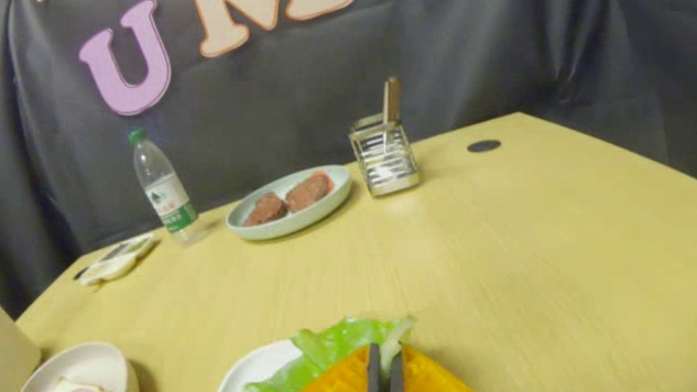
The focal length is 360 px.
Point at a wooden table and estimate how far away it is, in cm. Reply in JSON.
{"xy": [559, 262], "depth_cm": 26.8}
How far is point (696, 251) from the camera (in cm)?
21.0
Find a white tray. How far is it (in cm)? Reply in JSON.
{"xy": [231, 389], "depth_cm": 21.9}
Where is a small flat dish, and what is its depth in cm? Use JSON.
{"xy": [117, 260], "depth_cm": 56.8}
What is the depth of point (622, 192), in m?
0.328
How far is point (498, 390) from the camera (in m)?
0.179
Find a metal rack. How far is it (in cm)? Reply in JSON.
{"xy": [384, 154], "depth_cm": 51.1}
